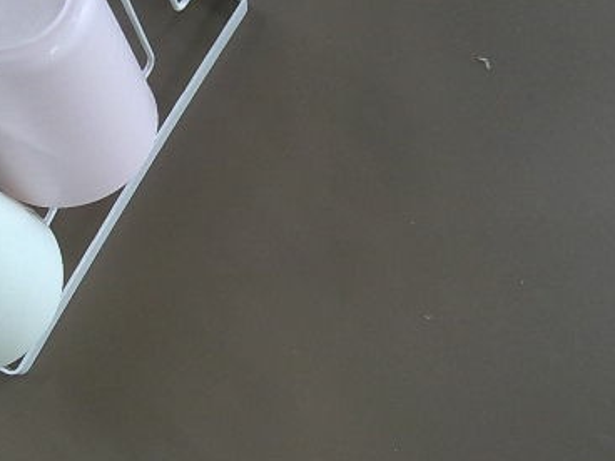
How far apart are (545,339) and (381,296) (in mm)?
84

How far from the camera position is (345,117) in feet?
1.347

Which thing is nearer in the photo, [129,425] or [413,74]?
[129,425]

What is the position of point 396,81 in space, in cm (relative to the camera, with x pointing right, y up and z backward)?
(4.6, 7.8, -41.7)

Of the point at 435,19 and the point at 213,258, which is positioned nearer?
the point at 213,258

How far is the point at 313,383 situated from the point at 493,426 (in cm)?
9.1

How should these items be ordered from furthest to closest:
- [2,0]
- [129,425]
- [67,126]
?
[129,425], [67,126], [2,0]

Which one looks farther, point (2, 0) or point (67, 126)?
point (67, 126)

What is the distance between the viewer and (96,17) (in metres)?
0.250

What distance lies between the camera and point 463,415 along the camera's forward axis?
0.385m

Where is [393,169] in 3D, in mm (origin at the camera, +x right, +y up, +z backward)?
(44, 31, -407)

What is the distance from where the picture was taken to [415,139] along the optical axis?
411 millimetres

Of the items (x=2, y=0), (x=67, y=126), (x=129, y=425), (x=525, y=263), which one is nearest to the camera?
(x=2, y=0)

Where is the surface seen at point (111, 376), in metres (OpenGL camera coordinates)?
(-0.097, -0.072, -0.376)

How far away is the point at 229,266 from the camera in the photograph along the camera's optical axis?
0.391 meters

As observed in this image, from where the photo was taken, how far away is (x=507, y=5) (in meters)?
0.429

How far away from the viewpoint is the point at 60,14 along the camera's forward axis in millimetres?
240

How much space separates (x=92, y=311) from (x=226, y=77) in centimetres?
14.0

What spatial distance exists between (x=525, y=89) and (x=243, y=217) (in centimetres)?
16.3

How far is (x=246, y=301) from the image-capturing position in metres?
0.388

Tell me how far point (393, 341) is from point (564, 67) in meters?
0.171

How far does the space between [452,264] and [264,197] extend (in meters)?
0.101

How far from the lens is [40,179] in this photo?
28.3 centimetres
